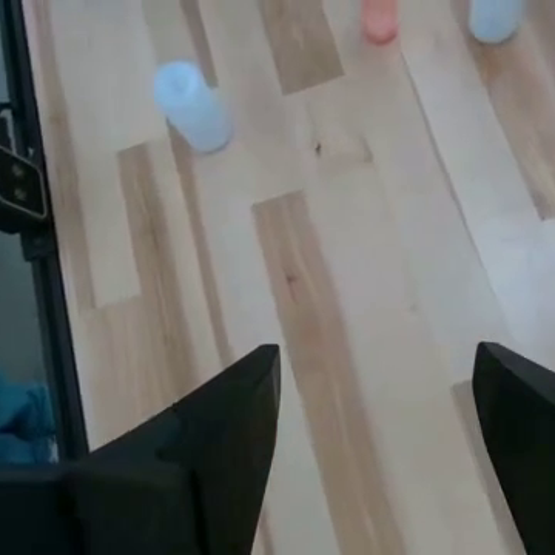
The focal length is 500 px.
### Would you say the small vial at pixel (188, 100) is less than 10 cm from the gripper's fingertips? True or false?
false

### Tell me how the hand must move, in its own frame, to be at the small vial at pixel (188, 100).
left by 9.7 cm, up by 5.2 cm, forward by 22.5 cm

